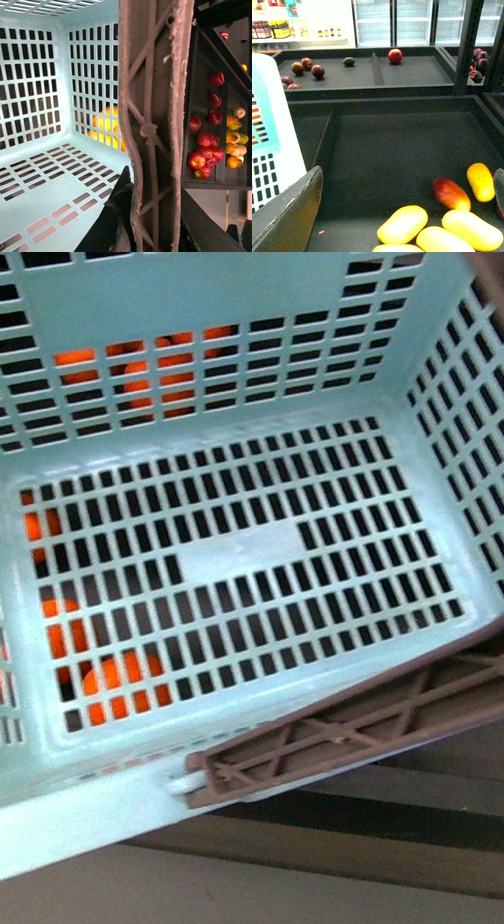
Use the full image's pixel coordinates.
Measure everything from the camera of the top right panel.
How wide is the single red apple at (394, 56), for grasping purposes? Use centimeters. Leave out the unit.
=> 10.4
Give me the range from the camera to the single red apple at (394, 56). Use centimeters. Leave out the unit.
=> 140.3
